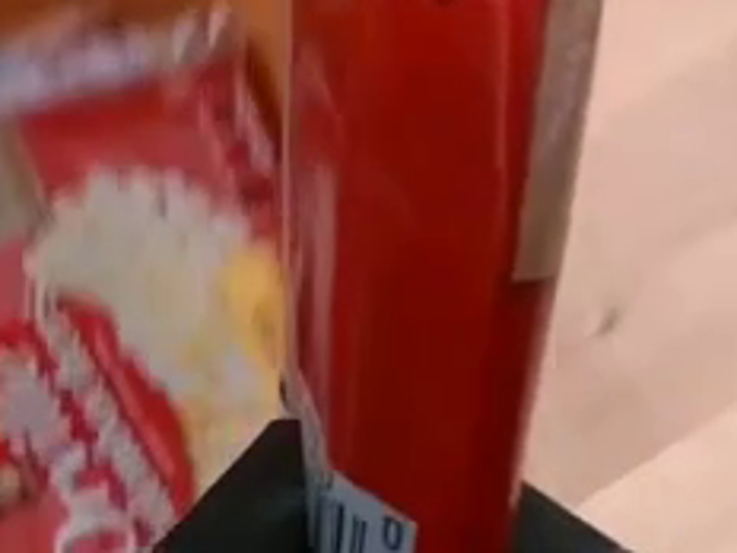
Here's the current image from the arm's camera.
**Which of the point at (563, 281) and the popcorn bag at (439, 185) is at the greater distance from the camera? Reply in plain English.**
My answer is the point at (563, 281).

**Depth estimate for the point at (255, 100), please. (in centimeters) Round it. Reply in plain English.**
It's about 25 cm away.

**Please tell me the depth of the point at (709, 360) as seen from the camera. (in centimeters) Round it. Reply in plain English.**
The depth is 32 cm.

